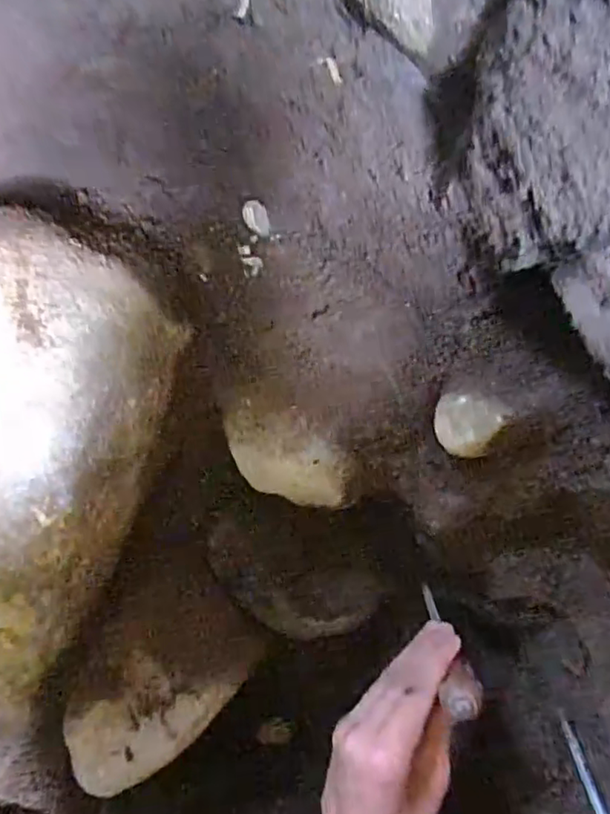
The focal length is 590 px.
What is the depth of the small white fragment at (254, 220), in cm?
48.3
